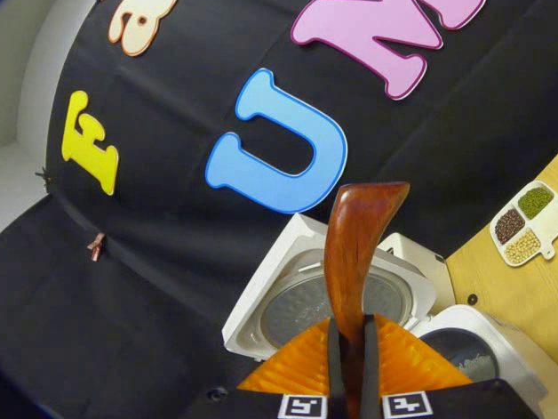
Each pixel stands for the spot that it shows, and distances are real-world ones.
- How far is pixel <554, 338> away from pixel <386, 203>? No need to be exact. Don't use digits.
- Sixteen inches.
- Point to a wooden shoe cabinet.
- Not in frame.
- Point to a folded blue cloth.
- Not visible.
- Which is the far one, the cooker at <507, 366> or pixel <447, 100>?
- Pixel <447, 100>.
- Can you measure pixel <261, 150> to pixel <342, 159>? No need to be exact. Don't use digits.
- Seven inches.
